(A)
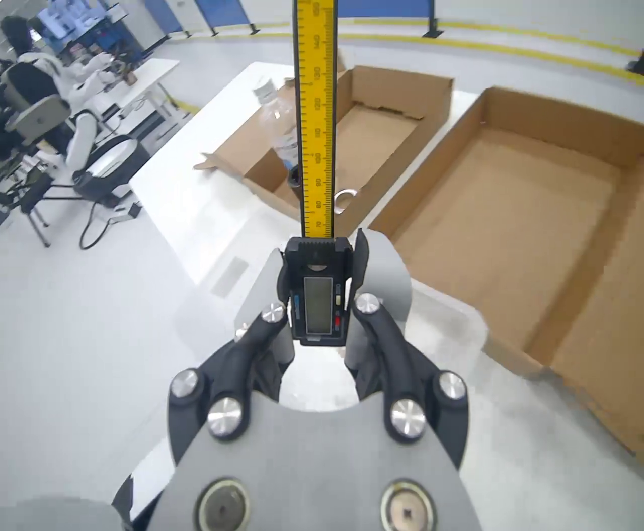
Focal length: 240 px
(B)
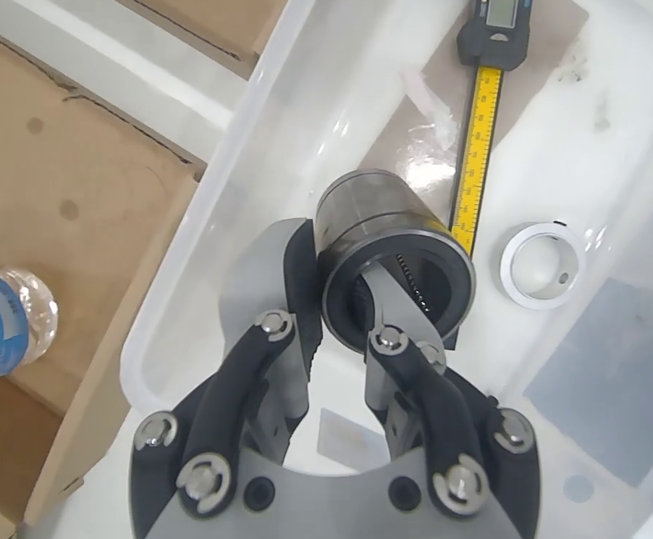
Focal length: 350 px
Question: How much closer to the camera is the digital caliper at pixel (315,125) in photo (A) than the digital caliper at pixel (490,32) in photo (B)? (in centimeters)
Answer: 6.8

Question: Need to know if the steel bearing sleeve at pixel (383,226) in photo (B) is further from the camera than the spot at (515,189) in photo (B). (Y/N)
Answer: N

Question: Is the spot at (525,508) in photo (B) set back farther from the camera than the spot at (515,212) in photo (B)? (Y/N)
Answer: N

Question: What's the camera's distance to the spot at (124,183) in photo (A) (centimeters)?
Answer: 215.0

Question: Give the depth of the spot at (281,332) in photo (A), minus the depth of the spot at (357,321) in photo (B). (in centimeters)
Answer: -4.3

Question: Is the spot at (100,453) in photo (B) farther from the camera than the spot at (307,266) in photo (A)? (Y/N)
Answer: Y

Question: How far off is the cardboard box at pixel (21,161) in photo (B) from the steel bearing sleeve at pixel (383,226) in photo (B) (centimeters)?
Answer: 24.2

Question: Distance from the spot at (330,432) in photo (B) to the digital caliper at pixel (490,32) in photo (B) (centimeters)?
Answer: 20.8

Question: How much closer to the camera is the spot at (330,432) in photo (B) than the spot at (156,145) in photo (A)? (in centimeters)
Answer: 246.2

